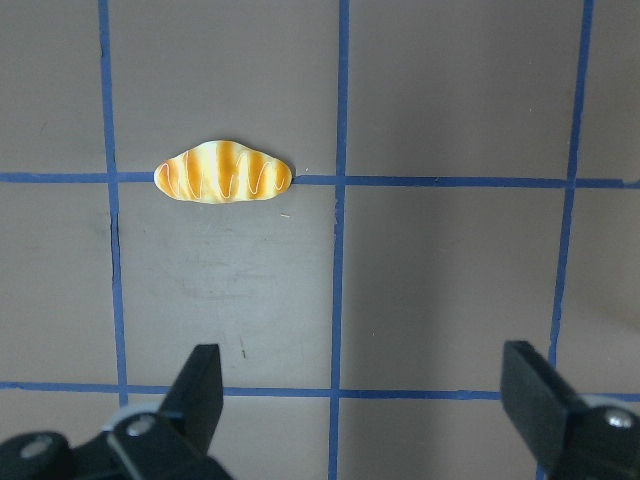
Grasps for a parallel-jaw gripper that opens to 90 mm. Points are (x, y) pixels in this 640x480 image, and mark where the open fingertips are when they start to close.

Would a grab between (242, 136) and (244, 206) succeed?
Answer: Yes

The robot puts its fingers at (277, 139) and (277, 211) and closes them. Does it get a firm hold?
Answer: No

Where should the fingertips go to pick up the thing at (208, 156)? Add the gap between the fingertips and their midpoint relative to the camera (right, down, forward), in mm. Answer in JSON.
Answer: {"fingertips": [[224, 131], [227, 211]], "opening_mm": 81, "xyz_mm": [-105, -68, 479]}

